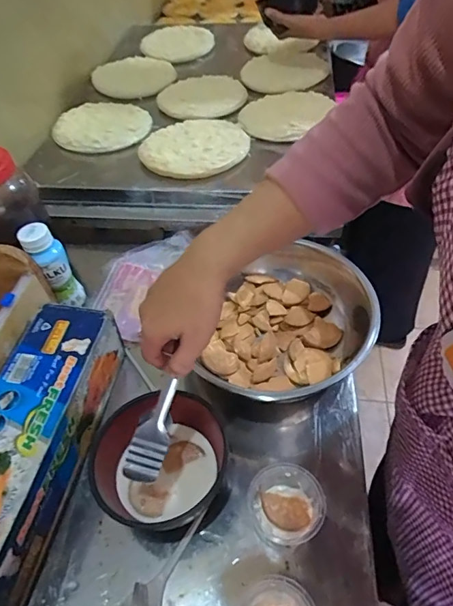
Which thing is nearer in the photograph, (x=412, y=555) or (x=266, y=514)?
(x=266, y=514)

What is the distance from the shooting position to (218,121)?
911 millimetres

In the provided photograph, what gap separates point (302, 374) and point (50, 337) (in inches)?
12.68

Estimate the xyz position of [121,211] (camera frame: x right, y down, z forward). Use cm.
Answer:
(-19.3, -16.7, 78.9)

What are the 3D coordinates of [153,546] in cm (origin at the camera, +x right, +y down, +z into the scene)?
(-7.7, 25.5, 44.6)

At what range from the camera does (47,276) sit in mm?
610

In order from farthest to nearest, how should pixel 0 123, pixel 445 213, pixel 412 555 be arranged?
pixel 0 123, pixel 412 555, pixel 445 213

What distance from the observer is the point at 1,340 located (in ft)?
1.69

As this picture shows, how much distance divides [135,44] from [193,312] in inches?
58.20

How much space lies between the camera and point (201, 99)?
1.00 metres

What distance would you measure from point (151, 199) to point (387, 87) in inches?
20.53

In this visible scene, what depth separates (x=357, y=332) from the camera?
0.59 meters

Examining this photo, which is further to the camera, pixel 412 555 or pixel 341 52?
pixel 341 52

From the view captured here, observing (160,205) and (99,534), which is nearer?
(99,534)

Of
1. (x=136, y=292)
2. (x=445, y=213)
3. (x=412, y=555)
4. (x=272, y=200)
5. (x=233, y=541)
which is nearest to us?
(x=445, y=213)

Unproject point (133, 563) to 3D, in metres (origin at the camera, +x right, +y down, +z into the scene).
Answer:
(-0.095, 0.267, 0.436)

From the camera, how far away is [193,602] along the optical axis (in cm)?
41.1

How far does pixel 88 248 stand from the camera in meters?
0.80

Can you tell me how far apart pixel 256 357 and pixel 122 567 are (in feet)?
0.94

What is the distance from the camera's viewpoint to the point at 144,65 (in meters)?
1.19

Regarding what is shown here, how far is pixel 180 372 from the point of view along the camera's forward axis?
0.38m

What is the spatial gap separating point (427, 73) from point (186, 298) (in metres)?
0.23

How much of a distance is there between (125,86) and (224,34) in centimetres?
45.7
